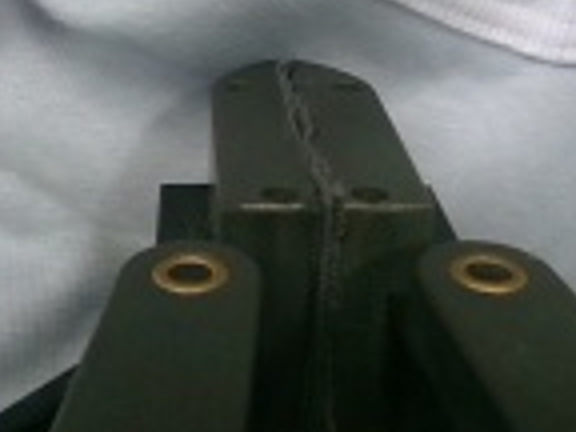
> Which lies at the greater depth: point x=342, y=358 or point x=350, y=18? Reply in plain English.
Seen from the camera, of point x=342, y=358 and point x=350, y=18 the further one is point x=350, y=18.
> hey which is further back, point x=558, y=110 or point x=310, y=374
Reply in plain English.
Of point x=558, y=110 and point x=310, y=374, the one farther from the camera is point x=558, y=110.
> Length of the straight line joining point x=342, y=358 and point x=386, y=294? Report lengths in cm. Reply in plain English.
The distance separating point x=342, y=358 and point x=386, y=294 is roughly 0.8 centimetres.
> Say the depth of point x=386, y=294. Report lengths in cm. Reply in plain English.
Point x=386, y=294 has a depth from the camera of 8.5 centimetres.
